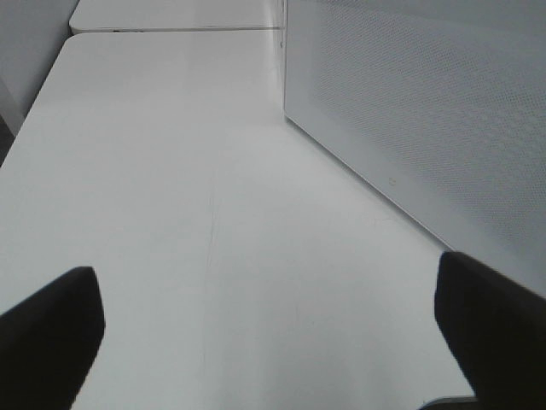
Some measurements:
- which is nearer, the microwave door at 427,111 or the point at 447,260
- the point at 447,260
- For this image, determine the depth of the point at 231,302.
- 390 millimetres
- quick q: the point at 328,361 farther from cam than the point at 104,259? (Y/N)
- N
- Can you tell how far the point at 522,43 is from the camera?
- 273 millimetres
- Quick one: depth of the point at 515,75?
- 286 millimetres
